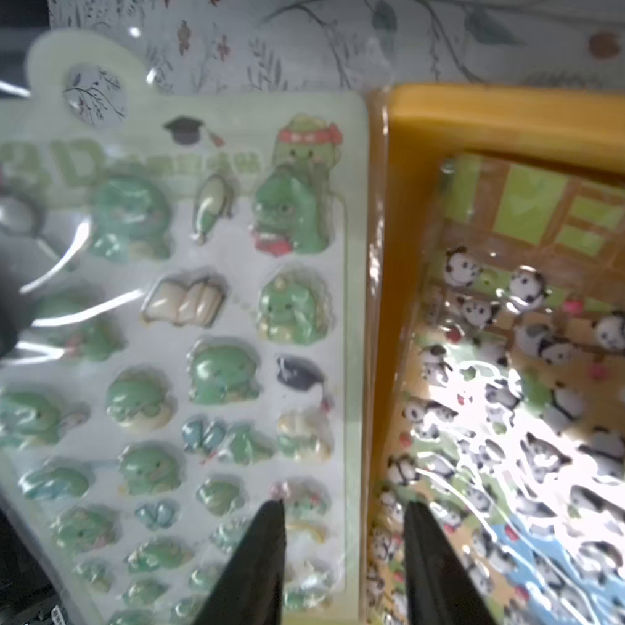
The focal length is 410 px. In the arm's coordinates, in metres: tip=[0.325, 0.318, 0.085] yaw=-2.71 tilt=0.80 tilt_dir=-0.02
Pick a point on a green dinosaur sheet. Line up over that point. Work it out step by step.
Green dinosaur sheet: at (190, 344)
Going straight down, the gripper lands at: (452, 449)
Gap right in the image ≈ -0.033 m
Gap up in the image ≈ 0.038 m
Image right, in the arm's axes = (cos(yaw), sin(yaw)) = (cos(-2.71), sin(-2.71)) = (-0.908, -0.418)
Image up, in the arm's axes = (-sin(yaw), cos(yaw)) = (0.418, -0.908)
Move = gap right · image right + gap up · image up = -0.033 · (-0.908, -0.418) + 0.038 · (0.418, -0.908) = (0.046, -0.021) m
Target = tip + move = (0.325, 0.318) + (0.046, -0.021) = (0.371, 0.297) m
Distance to move = √(0.046² + (-0.021)²) = 0.051 m
Lined up to begin with (within 0.02 m)? 0.051 ≥ 0.02, so no
